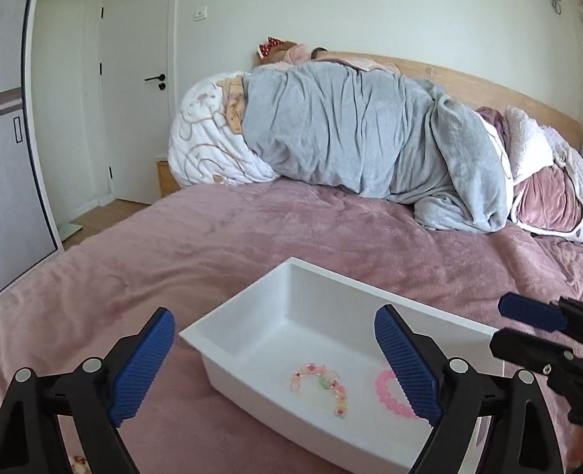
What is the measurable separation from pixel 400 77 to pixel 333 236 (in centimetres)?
62.7

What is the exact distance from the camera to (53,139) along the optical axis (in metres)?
1.367

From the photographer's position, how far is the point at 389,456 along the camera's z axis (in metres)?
0.128

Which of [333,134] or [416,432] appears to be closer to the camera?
[416,432]

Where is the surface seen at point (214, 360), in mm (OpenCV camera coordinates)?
(-63, 102, 204)

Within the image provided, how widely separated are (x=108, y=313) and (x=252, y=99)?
0.684m

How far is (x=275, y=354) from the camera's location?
0.331m

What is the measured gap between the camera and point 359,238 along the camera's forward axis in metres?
0.600

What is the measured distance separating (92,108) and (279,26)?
167.0cm

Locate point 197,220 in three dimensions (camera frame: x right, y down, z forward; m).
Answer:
(-0.207, -0.037, 0.581)

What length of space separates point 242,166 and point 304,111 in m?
0.248

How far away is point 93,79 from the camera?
1.531 meters

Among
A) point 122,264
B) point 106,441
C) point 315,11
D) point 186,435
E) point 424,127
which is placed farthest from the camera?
point 315,11

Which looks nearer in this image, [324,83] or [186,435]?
[186,435]

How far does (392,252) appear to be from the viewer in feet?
1.794

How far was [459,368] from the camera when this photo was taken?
6.8 centimetres

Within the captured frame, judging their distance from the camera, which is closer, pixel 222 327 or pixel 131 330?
pixel 222 327

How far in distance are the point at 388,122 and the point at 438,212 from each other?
0.297 metres

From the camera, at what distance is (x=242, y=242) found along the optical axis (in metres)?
0.537

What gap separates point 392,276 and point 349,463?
0.355m

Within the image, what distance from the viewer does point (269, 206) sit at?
0.704 metres

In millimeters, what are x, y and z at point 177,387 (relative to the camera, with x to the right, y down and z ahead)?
(-125, 170, 254)

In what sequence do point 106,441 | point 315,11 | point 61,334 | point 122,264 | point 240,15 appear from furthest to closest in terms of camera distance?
point 240,15 > point 315,11 > point 122,264 > point 61,334 > point 106,441
